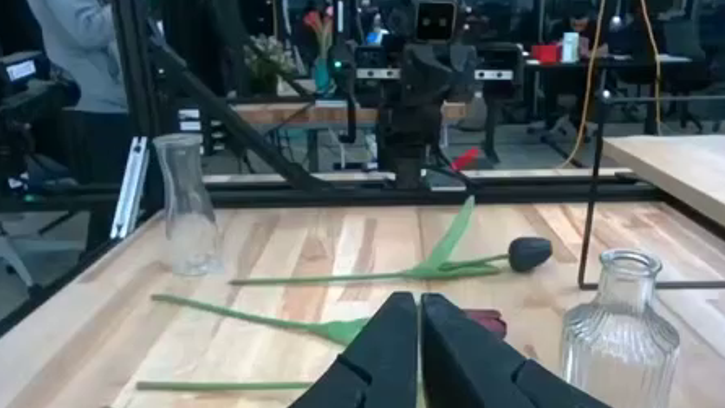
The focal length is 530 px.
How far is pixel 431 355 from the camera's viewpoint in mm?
85

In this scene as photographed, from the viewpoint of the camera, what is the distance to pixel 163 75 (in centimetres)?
72.7

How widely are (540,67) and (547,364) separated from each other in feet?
12.985

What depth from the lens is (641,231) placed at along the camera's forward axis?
62.9 centimetres

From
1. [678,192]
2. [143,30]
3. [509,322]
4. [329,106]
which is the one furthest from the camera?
[329,106]

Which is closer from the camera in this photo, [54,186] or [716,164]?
[716,164]

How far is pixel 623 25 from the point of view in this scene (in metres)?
4.227

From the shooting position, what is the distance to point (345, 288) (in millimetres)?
516

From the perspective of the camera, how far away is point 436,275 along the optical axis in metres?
0.531

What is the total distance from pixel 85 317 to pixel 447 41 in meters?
0.450

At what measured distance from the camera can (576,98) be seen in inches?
180.18

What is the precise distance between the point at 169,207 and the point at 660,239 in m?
0.556

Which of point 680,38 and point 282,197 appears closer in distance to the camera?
point 282,197

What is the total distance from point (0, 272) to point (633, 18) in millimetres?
4607

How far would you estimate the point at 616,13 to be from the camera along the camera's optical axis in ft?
13.866

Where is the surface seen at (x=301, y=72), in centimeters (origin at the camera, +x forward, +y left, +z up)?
(201.7, 22.8, 49.3)

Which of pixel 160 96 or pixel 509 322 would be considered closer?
pixel 509 322

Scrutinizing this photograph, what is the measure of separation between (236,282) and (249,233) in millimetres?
142

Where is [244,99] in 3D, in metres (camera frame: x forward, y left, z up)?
(1.850, 0.405, 0.357)

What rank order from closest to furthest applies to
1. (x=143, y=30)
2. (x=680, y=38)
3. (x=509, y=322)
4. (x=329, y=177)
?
1. (x=509, y=322)
2. (x=143, y=30)
3. (x=329, y=177)
4. (x=680, y=38)

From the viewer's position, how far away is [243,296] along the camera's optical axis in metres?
0.508

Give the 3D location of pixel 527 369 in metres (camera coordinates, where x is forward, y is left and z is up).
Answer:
(0.069, -0.022, -0.022)

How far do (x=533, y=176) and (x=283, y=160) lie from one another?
37.9 centimetres
